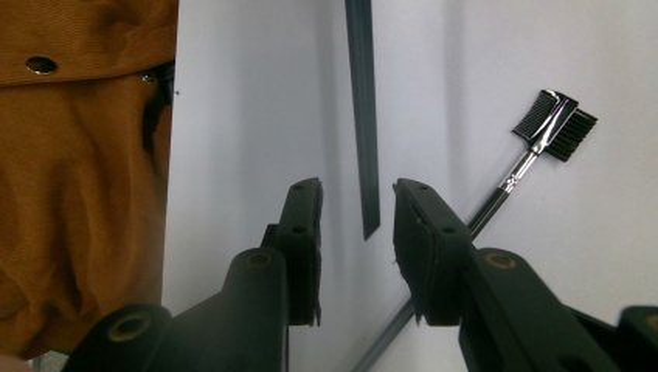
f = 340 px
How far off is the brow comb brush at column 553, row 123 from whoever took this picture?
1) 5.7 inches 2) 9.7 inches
1)
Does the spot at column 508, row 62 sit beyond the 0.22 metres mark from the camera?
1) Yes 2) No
2)
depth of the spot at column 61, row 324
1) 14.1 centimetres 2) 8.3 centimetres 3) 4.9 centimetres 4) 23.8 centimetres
4)
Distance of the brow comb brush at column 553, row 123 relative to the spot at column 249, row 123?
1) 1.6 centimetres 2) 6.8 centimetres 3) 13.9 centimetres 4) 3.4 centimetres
3)
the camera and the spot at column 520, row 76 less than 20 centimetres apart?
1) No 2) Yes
2)
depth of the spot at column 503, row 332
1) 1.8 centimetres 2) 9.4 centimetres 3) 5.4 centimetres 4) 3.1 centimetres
3)
